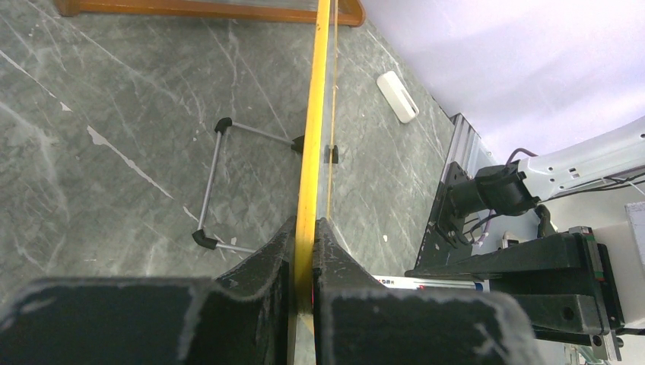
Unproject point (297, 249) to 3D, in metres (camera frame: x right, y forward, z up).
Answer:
(-0.008, 0.112, -0.022)

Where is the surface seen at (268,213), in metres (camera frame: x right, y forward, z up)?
(-0.063, 0.389, -0.034)

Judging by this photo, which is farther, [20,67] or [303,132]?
[303,132]

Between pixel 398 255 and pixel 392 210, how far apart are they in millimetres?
74

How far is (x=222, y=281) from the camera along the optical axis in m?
0.079

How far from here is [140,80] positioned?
347 mm

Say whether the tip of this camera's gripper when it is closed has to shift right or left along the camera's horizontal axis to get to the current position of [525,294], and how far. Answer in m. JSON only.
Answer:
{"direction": "right", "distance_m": 0.143}

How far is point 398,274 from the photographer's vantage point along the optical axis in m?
0.493

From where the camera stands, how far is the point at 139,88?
1.127ft

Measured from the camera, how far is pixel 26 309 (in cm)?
3.4

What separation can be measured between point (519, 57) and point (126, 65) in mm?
729

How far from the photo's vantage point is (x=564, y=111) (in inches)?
28.28

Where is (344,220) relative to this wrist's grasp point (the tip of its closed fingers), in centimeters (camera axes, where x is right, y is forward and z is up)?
(3.9, 31.4, -3.4)

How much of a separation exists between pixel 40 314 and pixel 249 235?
0.337m

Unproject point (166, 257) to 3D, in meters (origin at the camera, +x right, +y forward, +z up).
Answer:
(-0.145, 0.305, -0.068)

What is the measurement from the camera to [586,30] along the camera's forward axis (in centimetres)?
60.9

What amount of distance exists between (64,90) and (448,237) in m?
0.585

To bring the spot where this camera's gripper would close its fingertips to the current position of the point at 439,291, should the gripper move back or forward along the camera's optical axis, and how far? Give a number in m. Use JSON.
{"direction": "back", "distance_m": 0.114}

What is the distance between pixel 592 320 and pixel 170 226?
332 mm

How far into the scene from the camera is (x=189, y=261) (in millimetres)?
316

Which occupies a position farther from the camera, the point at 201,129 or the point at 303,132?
the point at 303,132

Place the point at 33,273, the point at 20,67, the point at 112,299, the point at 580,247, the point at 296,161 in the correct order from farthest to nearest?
1. the point at 296,161
2. the point at 20,67
3. the point at 33,273
4. the point at 580,247
5. the point at 112,299

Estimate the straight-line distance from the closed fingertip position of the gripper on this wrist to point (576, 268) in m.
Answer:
0.180

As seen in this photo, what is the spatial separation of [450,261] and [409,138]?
242 mm

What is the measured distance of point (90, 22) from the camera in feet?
1.101

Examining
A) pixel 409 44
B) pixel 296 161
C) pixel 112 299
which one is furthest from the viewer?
pixel 409 44

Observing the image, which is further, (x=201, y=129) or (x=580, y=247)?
(x=201, y=129)
